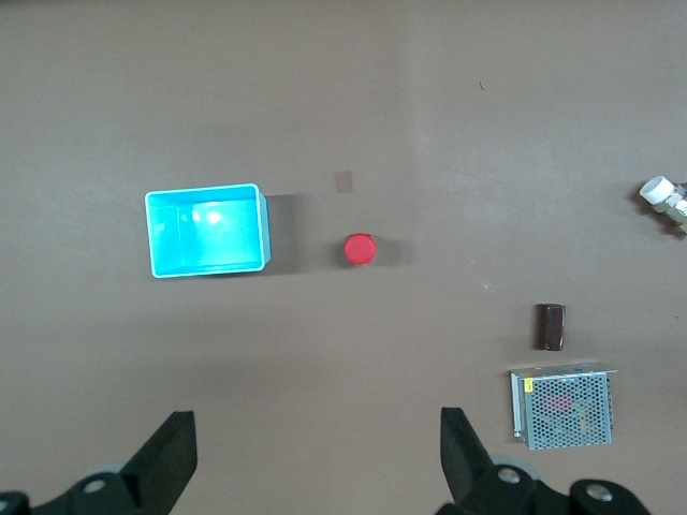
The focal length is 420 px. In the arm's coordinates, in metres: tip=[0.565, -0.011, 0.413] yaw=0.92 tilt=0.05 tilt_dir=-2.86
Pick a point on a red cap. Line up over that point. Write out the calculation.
Red cap: pixel (359, 247)
Going straight down, the gripper lands at: (353, 289)
Offset right in the picture: about 0.010 m
Offset up in the picture: about 0.061 m
Picture right, in the arm's axes = (cos(yaw), sin(yaw)) = (cos(0.92), sin(0.92)) = (0.606, 0.796)
Picture up, in the arm's axes = (-sin(yaw), cos(yaw)) = (-0.796, 0.606)
Move = offset right * picture right + offset up * picture up = 0.010 * (0.606, 0.796) + 0.061 * (-0.796, 0.606) = (-0.042, 0.045) m
Target = tip + move = (0.565, -0.011) + (-0.042, 0.045) = (0.523, 0.034) m
Length of the move = sqrt((-0.042)^2 + 0.045^2) = 0.062 m
Lined up before the move (within 0.02 m)? 0.062 >= 0.02, so no
